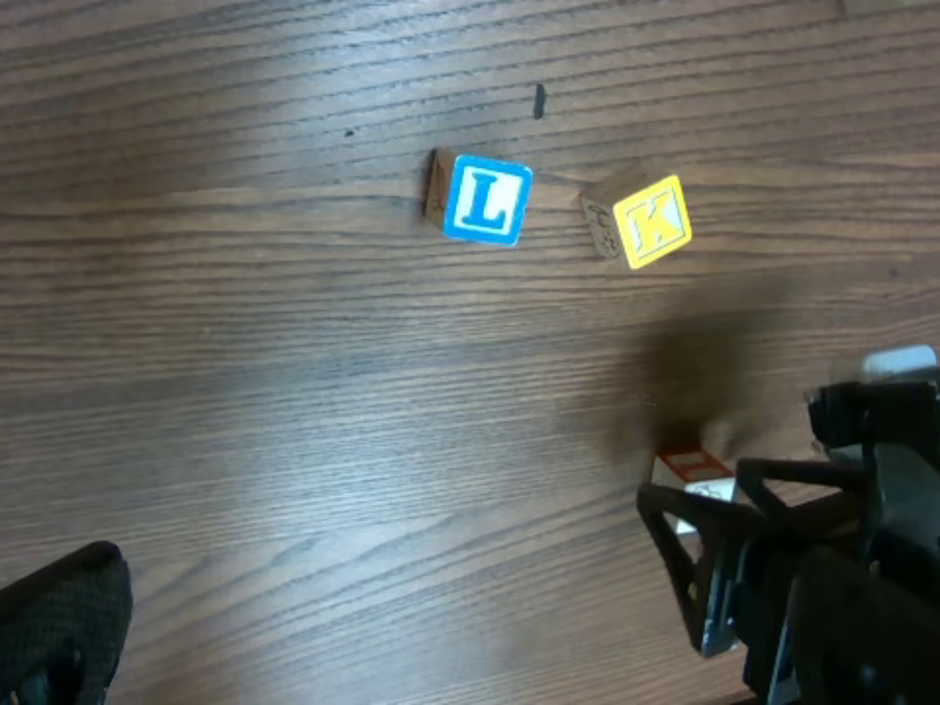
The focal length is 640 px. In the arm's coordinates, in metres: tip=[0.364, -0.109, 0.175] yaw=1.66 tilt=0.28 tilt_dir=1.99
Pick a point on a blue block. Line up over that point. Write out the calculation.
Blue block: pixel (484, 202)
Spot straight below the gripper: (332, 279)
Offset right in the image ≈ 0.054 m
Offset up in the image ≈ 0.034 m
Image right, in the arm's axes = (cos(yaw), sin(yaw)) = (cos(1.66), sin(1.66)) = (-0.089, 0.996)
Image up, in the arm's axes = (-sin(yaw), cos(yaw)) = (-0.996, -0.089)
Move = offset right × image right + offset up × image up = 0.054 × (-0.089, 0.996) + 0.034 × (-0.996, -0.089) = (-0.039, 0.051) m
New position = tip + move = (0.364, -0.109) + (-0.039, 0.051) = (0.325, -0.058) m
Length of the move = √((-0.039)² + 0.051²) = 0.064 m
Lined up already (within 0.02 m)? 0.064 ≥ 0.02, so no
